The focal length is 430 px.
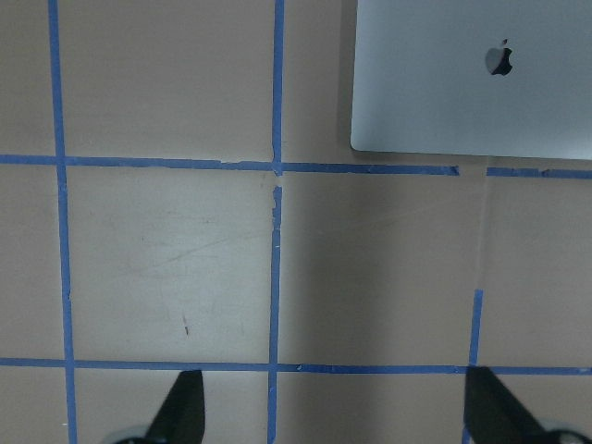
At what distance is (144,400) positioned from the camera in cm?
51.9

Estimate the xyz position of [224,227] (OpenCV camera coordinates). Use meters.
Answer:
(-0.087, 0.007, 0.491)

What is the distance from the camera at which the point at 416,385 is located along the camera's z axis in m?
0.523

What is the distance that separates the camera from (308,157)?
0.481 meters

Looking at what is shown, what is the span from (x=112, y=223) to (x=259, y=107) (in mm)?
212

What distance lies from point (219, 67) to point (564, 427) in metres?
0.603

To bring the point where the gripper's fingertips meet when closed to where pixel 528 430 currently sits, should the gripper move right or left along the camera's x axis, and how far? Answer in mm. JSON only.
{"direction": "right", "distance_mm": 47}

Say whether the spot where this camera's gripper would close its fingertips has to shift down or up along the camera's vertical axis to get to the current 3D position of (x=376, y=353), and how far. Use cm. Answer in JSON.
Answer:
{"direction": "down", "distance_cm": 10.1}

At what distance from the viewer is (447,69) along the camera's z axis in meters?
0.463

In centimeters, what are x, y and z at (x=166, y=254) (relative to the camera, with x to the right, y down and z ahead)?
(-15.5, 3.9, 49.4)

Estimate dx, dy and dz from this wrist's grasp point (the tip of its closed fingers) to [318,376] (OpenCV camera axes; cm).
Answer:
(1.1, 12.9, 35.8)

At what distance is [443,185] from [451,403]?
270 millimetres

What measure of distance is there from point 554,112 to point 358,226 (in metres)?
0.249

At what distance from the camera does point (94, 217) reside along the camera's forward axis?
0.486m

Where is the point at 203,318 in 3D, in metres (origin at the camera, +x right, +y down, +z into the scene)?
(-0.115, 0.115, 0.506)

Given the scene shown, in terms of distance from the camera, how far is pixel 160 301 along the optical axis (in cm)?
50.2

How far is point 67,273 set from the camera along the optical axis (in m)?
0.495

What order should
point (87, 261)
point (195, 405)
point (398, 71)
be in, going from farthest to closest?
point (87, 261), point (398, 71), point (195, 405)

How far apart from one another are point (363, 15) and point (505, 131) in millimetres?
200

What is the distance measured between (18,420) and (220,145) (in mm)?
418

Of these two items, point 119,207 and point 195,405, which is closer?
point 195,405

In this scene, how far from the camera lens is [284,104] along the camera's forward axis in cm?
47.3

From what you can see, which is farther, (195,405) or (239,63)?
(239,63)

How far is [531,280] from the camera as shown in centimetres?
50.6

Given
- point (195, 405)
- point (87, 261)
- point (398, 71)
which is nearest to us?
point (195, 405)

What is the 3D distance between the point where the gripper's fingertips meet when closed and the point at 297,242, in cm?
33.7
